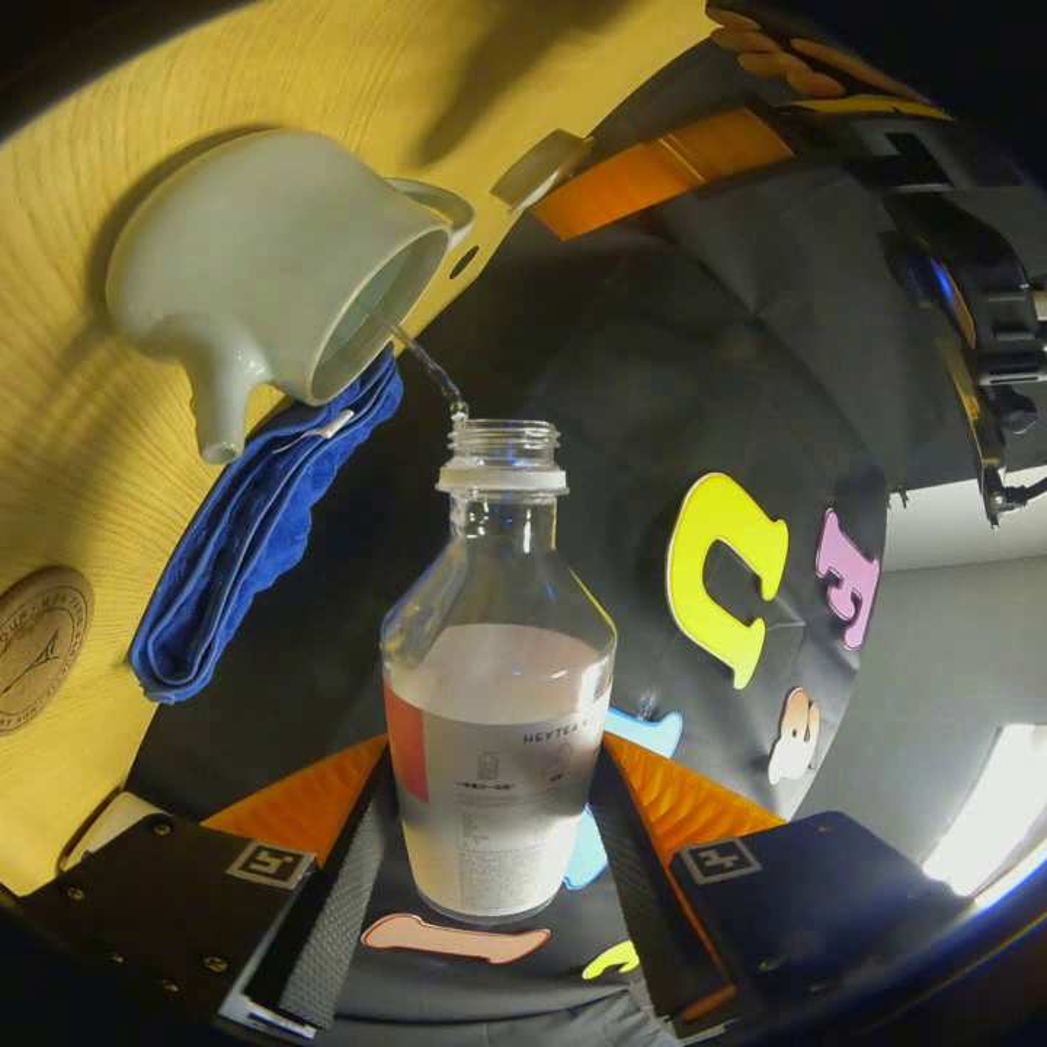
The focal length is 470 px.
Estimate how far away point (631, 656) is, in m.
0.634
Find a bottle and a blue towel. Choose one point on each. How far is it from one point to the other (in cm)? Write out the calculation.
Bottle: pixel (498, 637), depth ≈ 9.3 cm
Blue towel: pixel (246, 535), depth ≈ 23.7 cm
Difference in the image plane ≈ 14.2 cm
Depth difference = 23.7 - 9.3 = 14.4 cm
Total distance = √(difference in the image plane² + depth difference²) = √(14.2² + 14.4²) = 20.2 cm
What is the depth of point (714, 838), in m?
0.069
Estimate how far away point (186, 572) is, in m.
0.221
